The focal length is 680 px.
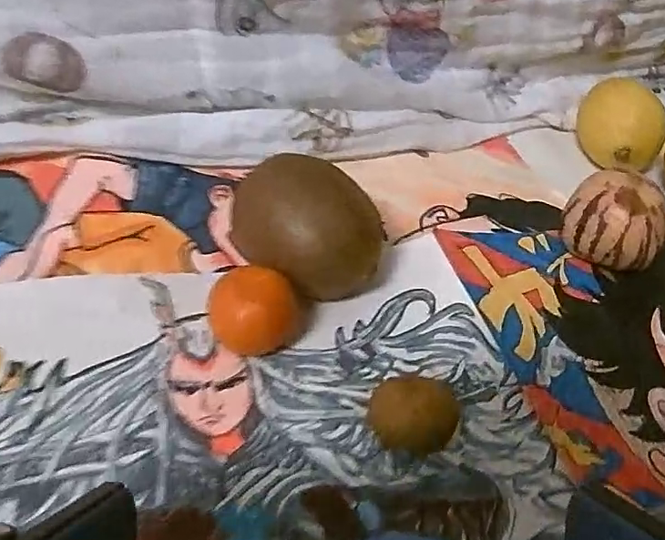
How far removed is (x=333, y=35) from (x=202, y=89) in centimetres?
6.7

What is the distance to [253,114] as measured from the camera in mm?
318

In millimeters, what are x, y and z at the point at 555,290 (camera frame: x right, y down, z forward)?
(99, 8, 291)

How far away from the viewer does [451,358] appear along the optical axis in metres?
0.26

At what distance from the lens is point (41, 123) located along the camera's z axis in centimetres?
28.5

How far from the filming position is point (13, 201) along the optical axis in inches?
10.84

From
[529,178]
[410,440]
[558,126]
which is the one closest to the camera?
[410,440]

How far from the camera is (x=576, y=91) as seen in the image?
0.40 metres

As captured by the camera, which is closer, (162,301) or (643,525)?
(643,525)

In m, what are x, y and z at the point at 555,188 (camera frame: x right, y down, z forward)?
(0.124, -0.047, 0.363)

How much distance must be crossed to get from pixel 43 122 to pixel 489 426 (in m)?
0.23

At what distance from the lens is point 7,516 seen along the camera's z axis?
0.590 feet

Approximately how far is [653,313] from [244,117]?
0.21 metres

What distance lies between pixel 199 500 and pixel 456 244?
16.0cm

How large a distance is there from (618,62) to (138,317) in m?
0.34

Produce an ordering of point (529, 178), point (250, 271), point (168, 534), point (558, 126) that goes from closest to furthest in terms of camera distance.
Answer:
1. point (168, 534)
2. point (250, 271)
3. point (529, 178)
4. point (558, 126)

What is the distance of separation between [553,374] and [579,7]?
22.7 cm

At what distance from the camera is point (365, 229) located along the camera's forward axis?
0.862 feet

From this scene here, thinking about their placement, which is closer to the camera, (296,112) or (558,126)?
(296,112)

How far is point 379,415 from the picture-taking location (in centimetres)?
21.6

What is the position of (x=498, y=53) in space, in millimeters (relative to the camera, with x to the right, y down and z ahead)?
(91, -122, 356)

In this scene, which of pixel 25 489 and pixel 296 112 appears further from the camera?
pixel 296 112

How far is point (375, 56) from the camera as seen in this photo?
1.071 ft
